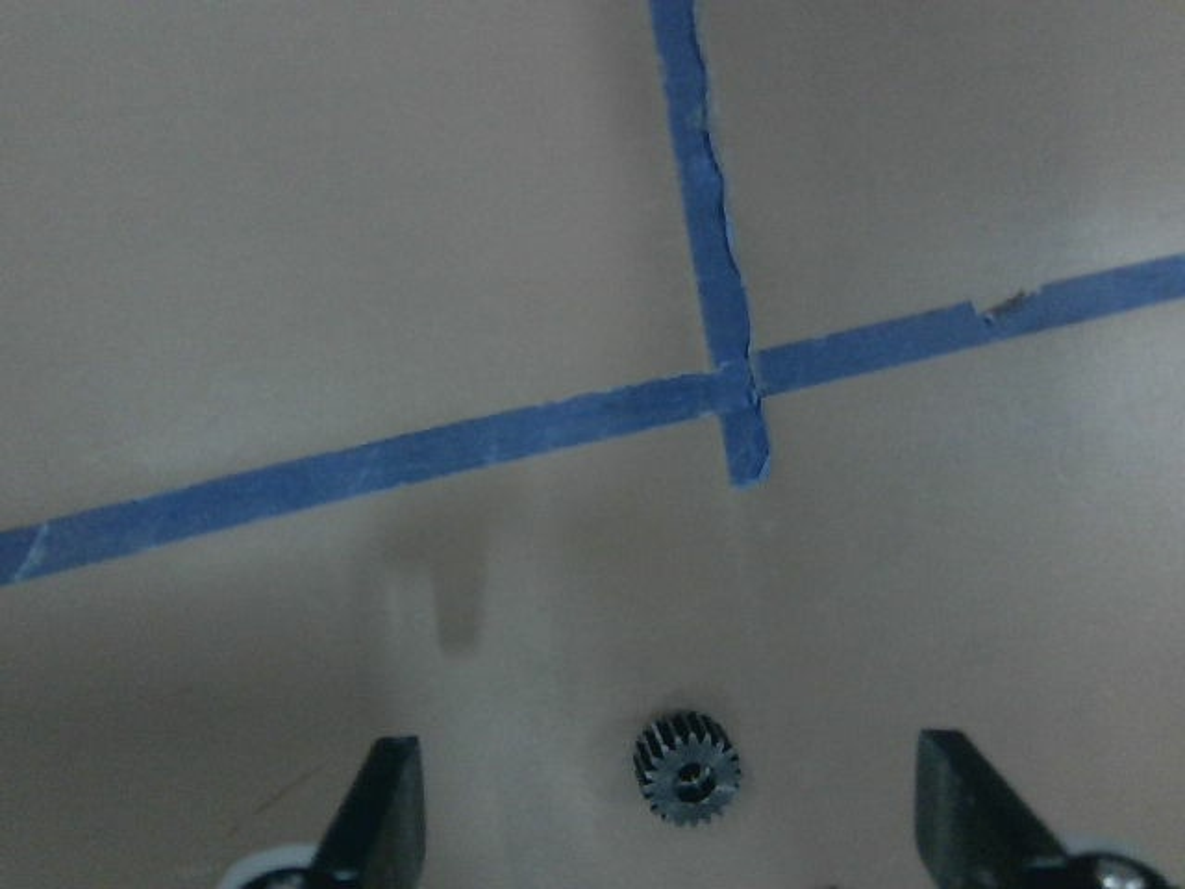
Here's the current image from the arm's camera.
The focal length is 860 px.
[request] how wide the bearing gear seen at x=686, y=758 is?
[reply] 0.021 meters
[request] How far off is the bearing gear seen at x=686, y=758 from whoever took this picture?
[reply] 0.183 meters
